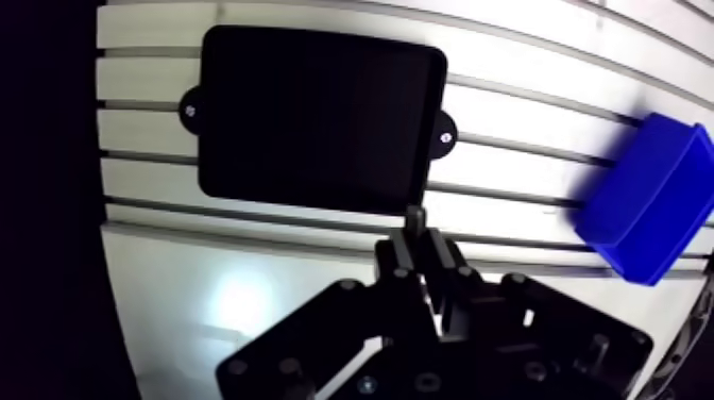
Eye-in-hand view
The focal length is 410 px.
Input: Is pixel x=648, y=167 nearer than 20 cm to the camera or not? Return a boolean.
Output: False
Input: Estimate the distance from the camera to pixel x=135, y=126. Measure in cm.
Output: 34.3 cm
Input: quick q: pixel x=109, y=267 farther from cam than pixel x=285, y=366? Return a boolean.
Output: True
